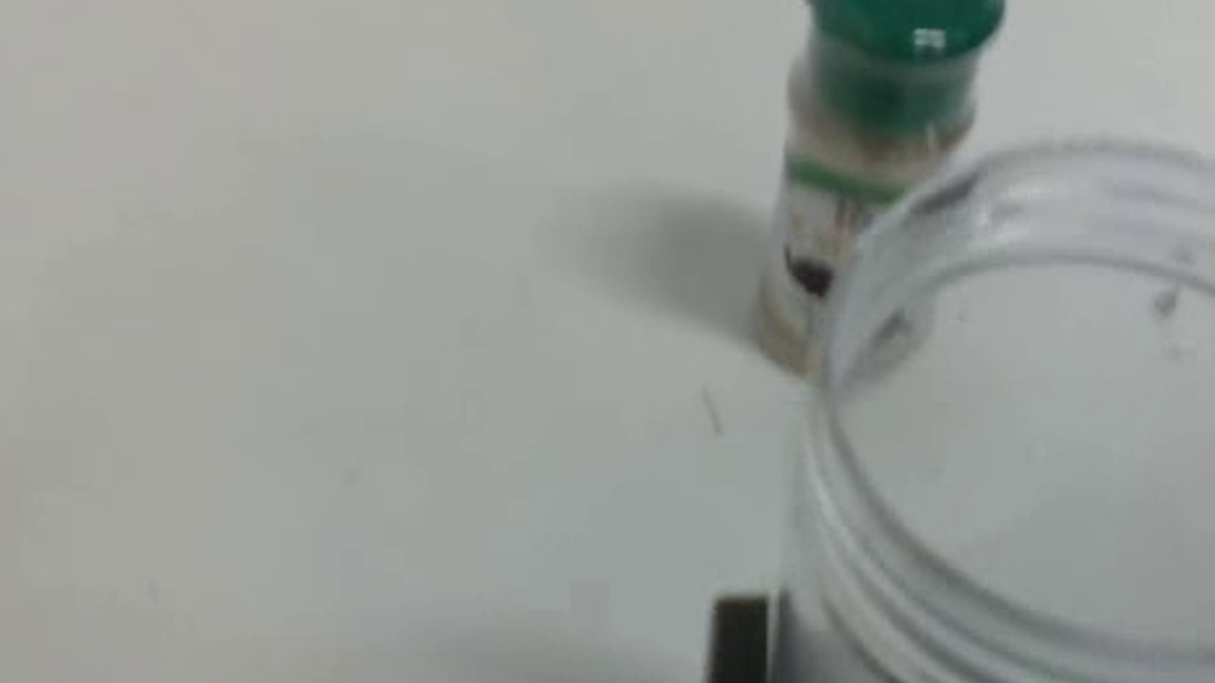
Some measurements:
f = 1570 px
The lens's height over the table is 0.29 m.
